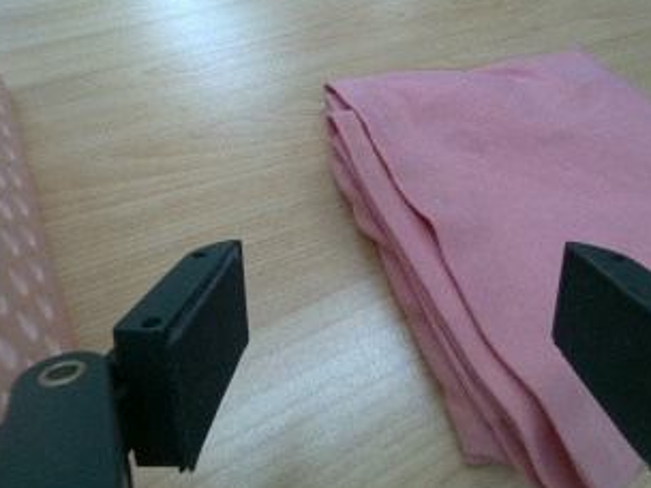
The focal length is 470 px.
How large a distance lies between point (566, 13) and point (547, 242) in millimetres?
210

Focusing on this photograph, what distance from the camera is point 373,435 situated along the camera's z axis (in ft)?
0.49

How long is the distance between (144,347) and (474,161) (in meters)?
0.16

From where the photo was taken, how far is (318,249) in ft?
0.62

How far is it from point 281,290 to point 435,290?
0.196ft

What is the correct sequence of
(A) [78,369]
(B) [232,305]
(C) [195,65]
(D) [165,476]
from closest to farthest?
(A) [78,369] → (B) [232,305] → (D) [165,476] → (C) [195,65]

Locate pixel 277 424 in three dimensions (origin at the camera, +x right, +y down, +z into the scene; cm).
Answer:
(-1.5, 5.9, 15.2)

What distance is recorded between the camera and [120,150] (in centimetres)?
21.8

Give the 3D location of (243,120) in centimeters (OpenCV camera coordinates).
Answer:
(-3.9, -6.0, 23.0)

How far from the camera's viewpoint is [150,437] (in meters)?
0.07

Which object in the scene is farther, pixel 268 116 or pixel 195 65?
pixel 195 65

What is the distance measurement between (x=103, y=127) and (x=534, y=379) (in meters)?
0.21

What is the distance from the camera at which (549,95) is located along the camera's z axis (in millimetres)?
208

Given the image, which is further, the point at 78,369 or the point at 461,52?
the point at 461,52

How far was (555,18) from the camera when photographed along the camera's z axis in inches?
11.21

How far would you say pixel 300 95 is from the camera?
0.24 metres

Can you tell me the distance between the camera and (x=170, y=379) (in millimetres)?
69
